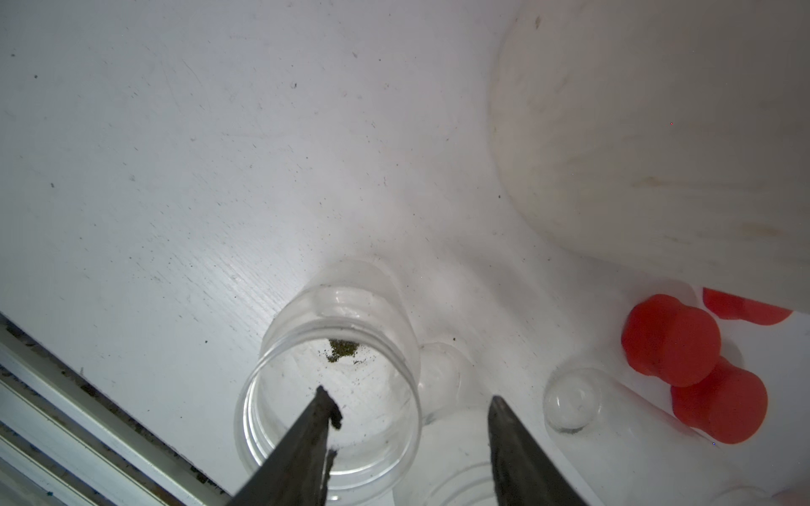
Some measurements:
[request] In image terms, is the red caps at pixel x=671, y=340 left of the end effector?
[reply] No.
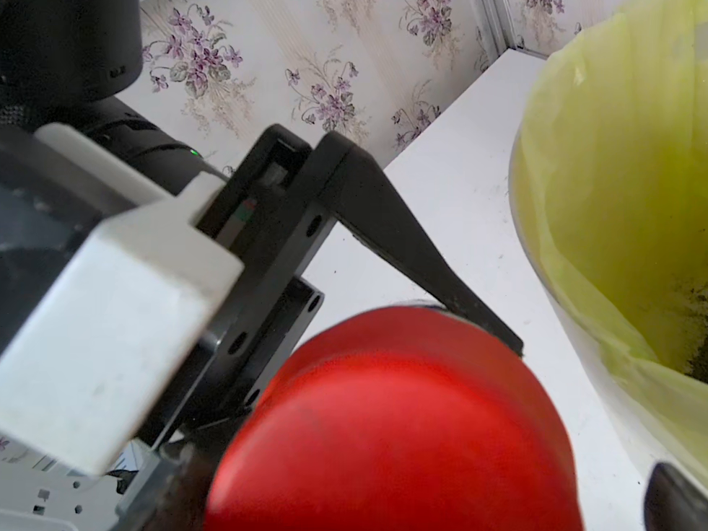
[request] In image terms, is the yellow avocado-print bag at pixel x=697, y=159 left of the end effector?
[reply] No.
